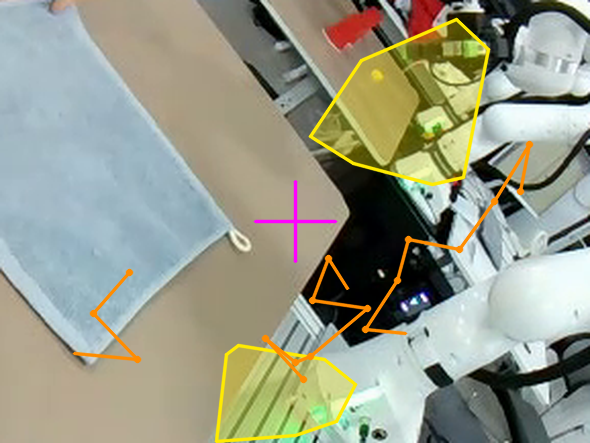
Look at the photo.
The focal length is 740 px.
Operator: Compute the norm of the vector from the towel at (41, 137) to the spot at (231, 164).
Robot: 33.0 cm
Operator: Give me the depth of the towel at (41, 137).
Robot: 62.8 cm
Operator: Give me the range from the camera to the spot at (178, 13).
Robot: 107.1 cm
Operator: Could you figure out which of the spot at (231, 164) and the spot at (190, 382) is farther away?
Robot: the spot at (231, 164)
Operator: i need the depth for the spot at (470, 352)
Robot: 100.1 cm
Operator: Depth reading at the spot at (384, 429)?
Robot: 105.7 cm
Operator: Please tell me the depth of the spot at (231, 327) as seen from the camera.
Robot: 71.6 cm
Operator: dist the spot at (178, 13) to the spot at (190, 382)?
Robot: 64.6 cm
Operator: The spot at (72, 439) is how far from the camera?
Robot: 47.0 cm
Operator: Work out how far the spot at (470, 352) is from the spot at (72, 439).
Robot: 66.3 cm
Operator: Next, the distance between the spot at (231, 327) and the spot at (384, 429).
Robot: 44.2 cm
